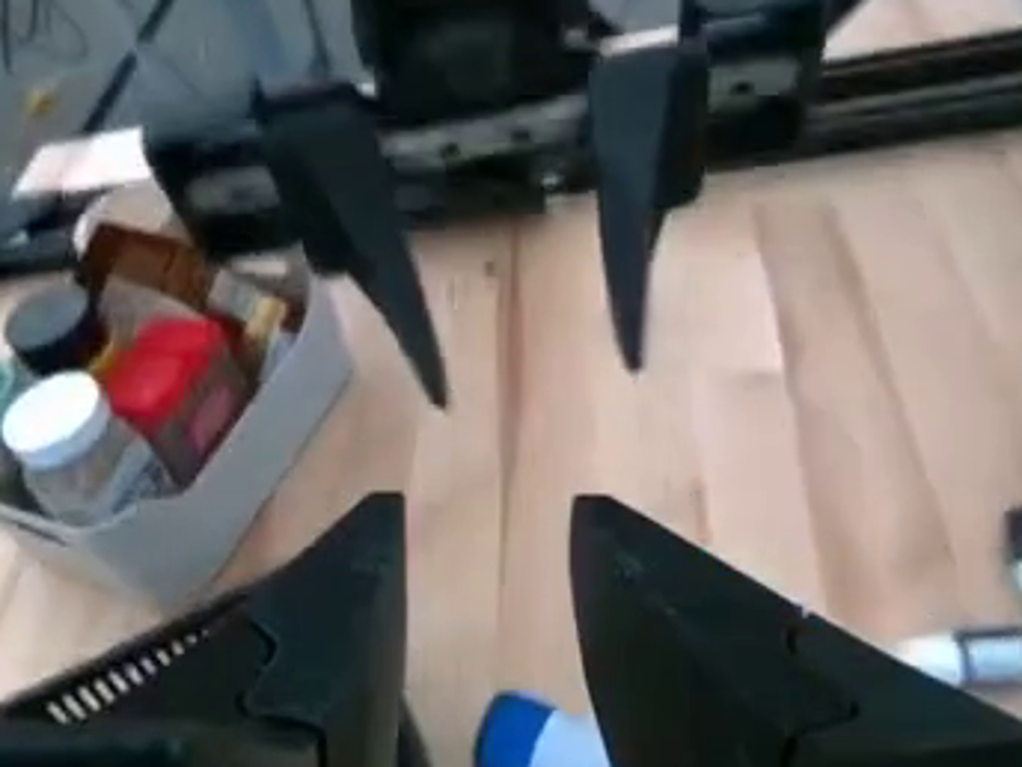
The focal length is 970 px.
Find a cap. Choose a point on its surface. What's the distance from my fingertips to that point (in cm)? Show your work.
Where the fingertips would meet: at (495, 545), depth ≈ 11.0 cm
Cap: at (57, 417), depth ≈ 41.1 cm
Ahead = object depth - fingertip depth = 41.1 - 11.0 = 30.1 cm
Right of the fingertips ≈ -15.9 cm
Down from the fingertips ≈ -0.2 cm
Total distance = √(ahead² + right² + down²) = √(30.1² + (-15.9)² + (-0.2)²) = 34.0 cm
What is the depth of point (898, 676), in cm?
6.4
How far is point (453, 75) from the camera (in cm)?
25.5
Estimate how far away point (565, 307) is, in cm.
54.0
